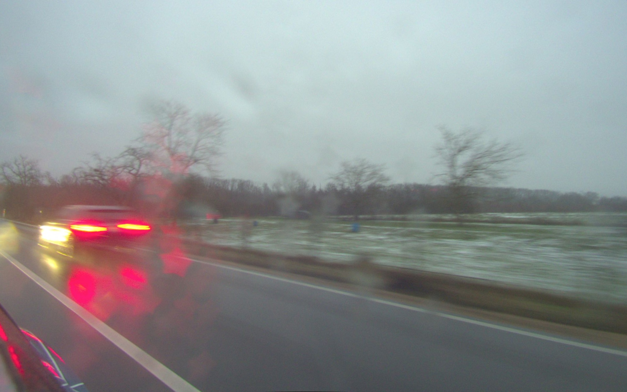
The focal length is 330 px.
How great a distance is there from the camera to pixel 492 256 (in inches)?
602

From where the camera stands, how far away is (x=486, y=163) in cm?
3497

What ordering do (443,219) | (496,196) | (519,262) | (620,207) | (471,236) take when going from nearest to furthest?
(519,262) < (620,207) < (471,236) < (496,196) < (443,219)

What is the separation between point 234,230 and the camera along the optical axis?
33311 millimetres

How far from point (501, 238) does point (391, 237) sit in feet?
24.9

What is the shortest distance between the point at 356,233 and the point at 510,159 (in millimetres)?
19007

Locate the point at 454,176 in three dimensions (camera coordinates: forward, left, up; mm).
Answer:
(36323, -16202, 1998)

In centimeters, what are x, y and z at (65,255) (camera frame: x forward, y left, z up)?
(923, 689, -166)

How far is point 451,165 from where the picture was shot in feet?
116

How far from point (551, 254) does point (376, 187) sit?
32187 millimetres

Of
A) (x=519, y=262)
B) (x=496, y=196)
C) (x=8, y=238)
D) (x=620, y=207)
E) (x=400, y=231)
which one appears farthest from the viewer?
(x=496, y=196)

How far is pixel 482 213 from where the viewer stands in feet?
71.3

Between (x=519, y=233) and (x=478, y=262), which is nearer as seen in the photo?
(x=478, y=262)

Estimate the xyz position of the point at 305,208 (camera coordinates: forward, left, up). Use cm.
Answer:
(7245, 65, -297)

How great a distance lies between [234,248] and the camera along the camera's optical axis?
18246 millimetres

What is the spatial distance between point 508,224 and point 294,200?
1304 inches

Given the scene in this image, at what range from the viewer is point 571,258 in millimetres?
14680

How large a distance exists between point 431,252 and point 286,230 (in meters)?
17.7

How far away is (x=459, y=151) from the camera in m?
33.9

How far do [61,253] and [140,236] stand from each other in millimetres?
3591

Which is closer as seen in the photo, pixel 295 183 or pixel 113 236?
pixel 113 236

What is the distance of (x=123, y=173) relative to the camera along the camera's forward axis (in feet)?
126

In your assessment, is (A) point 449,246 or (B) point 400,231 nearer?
(A) point 449,246
